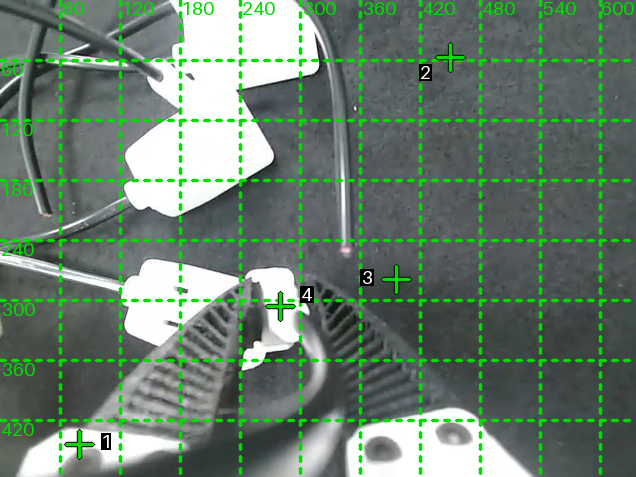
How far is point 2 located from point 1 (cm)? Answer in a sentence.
I get 16.6 cm.
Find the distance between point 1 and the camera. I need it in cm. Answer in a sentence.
The camera is 7.4 cm from point 1.
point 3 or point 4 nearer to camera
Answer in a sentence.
Pretty sure it's point 4.
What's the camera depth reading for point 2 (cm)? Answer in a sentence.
I'd say 17.0 cm.
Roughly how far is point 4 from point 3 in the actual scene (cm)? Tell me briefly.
Roughly 5.3 cm in a straight line.
